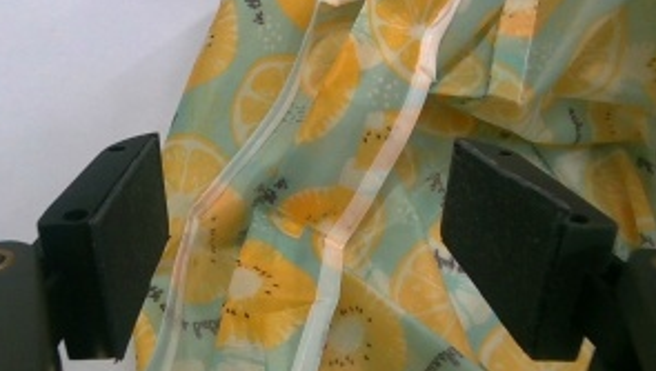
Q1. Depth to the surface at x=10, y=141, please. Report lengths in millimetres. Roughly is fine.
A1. 201 mm

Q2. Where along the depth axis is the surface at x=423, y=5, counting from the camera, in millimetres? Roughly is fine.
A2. 188 mm

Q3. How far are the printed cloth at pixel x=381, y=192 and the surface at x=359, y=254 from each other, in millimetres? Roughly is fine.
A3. 28 mm

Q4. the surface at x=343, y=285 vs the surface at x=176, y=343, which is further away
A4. the surface at x=343, y=285

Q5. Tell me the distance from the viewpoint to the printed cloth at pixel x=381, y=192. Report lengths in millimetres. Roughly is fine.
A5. 197 mm

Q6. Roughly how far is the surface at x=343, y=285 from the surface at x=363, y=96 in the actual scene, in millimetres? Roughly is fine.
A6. 68 mm

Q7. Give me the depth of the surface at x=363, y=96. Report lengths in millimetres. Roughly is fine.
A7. 175 mm

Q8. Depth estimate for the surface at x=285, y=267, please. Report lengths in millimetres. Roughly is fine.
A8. 162 mm

